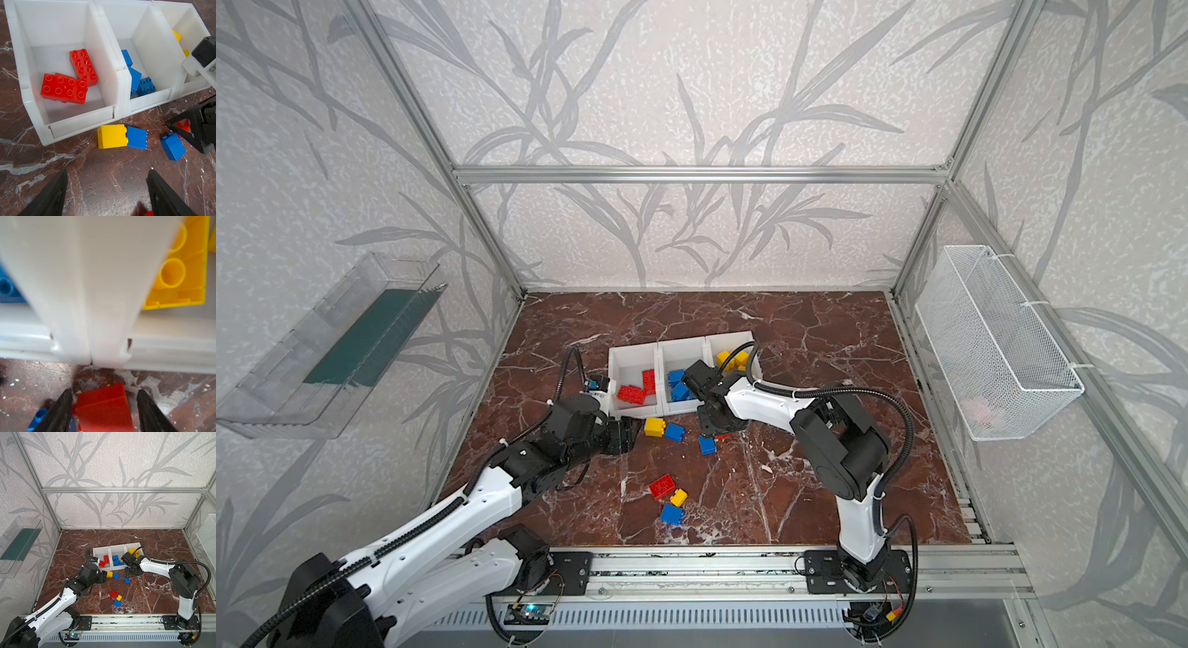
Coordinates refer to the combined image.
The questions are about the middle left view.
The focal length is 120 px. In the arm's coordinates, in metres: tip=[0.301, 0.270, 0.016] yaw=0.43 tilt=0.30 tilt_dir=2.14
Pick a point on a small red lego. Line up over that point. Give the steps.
Small red lego: at (103, 410)
Going straight down, the gripper lands at: (101, 393)
Offset right in the picture ≈ 0.001 m
Offset up in the picture ≈ -0.005 m
Picture right, in the arm's axes = (cos(yaw), sin(yaw)) = (cos(0.43), sin(0.43)) = (0.909, 0.417)
Picture up, in the arm's axes = (-sin(yaw), cos(yaw)) = (-0.417, 0.909)
Move = offset right × picture right + offset up × picture up = 0.001 × (0.909, 0.417) + (-0.005) × (-0.417, 0.909) = (0.003, -0.004) m
New position = tip + move = (0.301, 0.270) + (0.003, -0.004) = (0.304, 0.266) m
Distance to move = √(0.003² + (-0.004)²) = 0.005 m
Lined up to begin with (within 0.02 m)? 0.005 < 0.02, so yes
